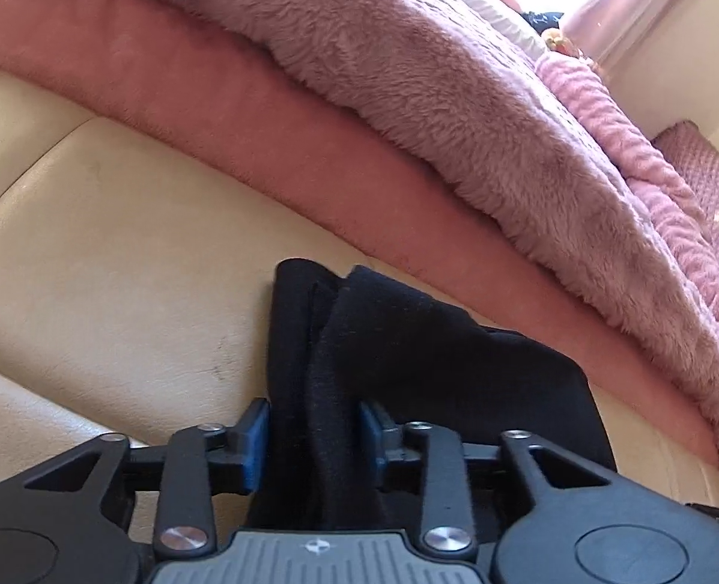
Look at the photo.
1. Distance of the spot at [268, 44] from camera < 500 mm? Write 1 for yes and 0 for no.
1
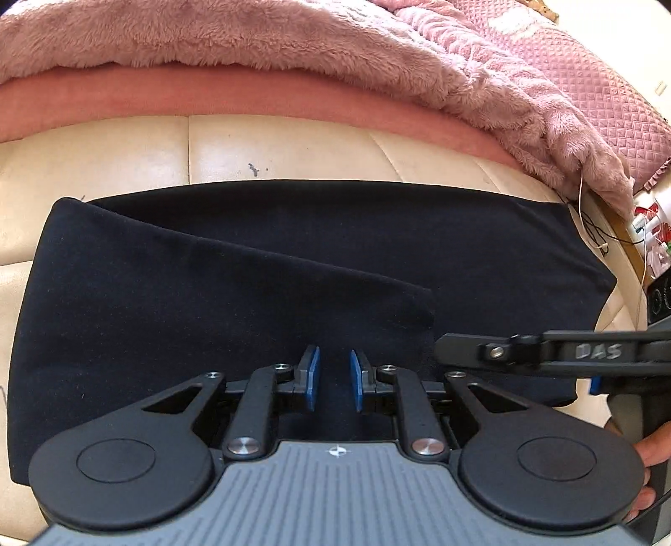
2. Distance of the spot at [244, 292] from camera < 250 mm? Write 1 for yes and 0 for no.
1
